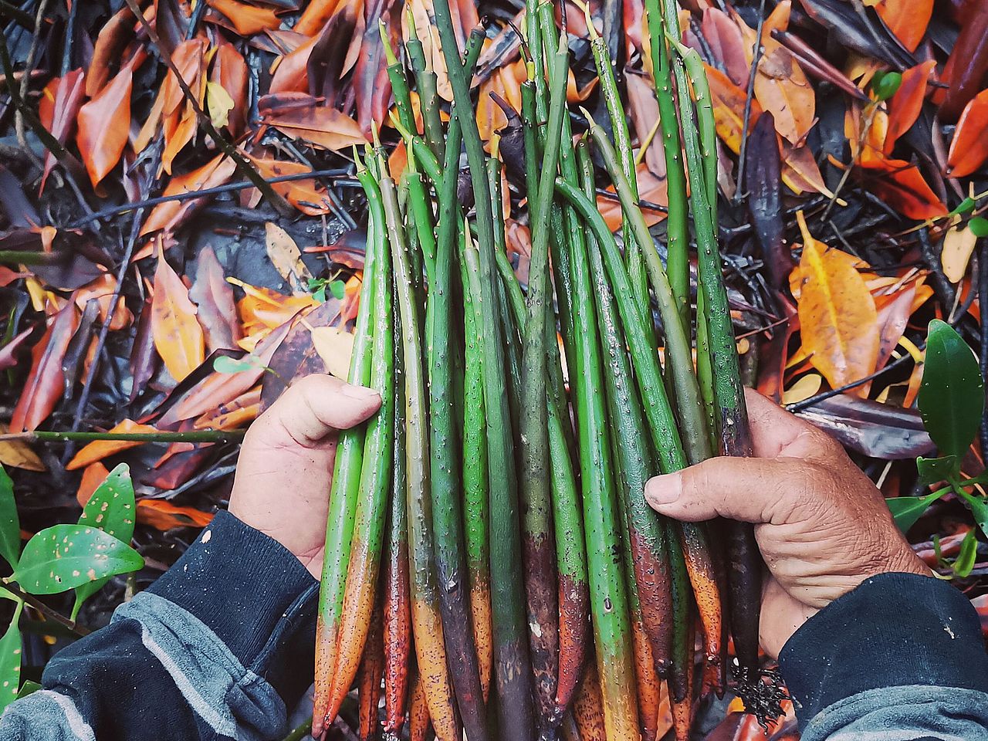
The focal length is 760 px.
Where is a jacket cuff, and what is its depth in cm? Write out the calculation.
Pixel: (249, 599)
Edges: (197, 537), (310, 680)
Size in the image = √((310 - 197)² + (680 - 537)²) = 182 px
True size ≈ 9.0 cm
Depth = focal length · true size / size in the image = 760 · 9.0 / 182 = 37.6 cm
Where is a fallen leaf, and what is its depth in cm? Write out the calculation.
Pixel: (837, 316)
Edges: (801, 219), (858, 394)
Size in the image = √((858 - 801)² + (394 - 219)²) = 184 px
True size ≈ 10.5 cm
Depth = focal length · true size / size in the image = 760 · 10.5 / 184 = 43.4 cm
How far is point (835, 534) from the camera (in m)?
0.324
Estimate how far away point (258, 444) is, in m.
0.399
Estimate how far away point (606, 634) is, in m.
0.317
